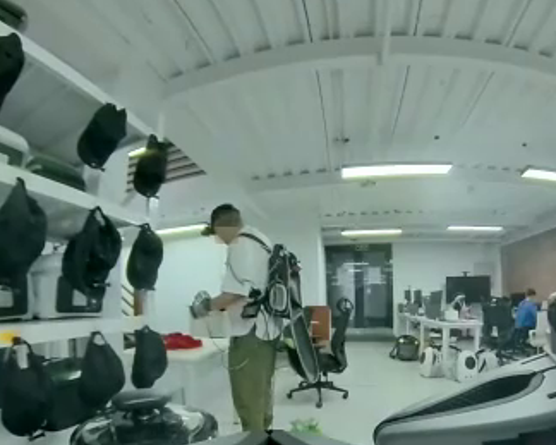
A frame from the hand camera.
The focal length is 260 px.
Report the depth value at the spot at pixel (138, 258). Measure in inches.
36.5 inches
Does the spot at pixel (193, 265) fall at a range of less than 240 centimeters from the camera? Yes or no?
no
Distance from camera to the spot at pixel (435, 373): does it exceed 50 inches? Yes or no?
yes
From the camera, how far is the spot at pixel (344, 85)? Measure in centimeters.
229.1 centimeters
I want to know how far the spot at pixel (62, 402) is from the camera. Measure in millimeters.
595 millimeters
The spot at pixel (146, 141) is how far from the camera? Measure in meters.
1.165 meters
